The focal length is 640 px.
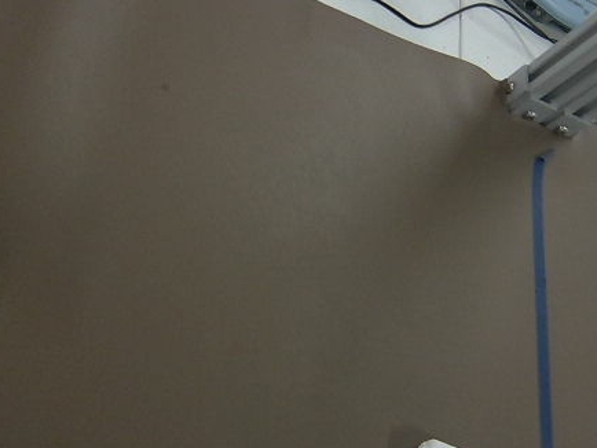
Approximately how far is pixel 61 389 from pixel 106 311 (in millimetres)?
40

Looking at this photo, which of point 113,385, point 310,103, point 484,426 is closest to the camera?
point 113,385

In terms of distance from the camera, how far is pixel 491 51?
68.0 centimetres

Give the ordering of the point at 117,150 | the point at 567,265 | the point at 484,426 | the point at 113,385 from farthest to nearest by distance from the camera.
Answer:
the point at 567,265
the point at 484,426
the point at 117,150
the point at 113,385

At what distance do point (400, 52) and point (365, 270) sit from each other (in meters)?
0.18

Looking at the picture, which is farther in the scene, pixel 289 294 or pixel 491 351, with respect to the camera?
pixel 491 351

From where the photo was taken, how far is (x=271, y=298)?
0.34 m

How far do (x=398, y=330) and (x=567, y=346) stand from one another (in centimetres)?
13.4

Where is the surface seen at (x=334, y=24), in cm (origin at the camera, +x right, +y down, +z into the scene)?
(2.5, -13.8, 44.1)

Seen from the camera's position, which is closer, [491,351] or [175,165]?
[175,165]

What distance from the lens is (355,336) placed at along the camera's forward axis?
355 mm

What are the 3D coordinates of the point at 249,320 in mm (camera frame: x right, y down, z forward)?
(-25, 50, 331)

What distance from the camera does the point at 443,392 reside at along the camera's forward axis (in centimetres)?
36.5

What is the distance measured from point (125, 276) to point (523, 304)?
0.26 meters

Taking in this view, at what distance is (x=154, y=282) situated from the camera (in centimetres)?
31.8

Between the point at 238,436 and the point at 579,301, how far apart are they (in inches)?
10.53

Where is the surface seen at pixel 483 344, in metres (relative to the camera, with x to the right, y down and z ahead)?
(0.114, 0.074, 0.391)

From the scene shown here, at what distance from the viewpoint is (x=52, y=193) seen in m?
0.31

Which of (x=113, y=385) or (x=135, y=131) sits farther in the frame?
(x=135, y=131)

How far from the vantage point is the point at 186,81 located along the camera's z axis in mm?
371

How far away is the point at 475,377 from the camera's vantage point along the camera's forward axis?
37.9 centimetres

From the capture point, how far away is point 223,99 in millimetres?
377

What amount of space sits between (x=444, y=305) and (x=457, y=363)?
3.5 centimetres
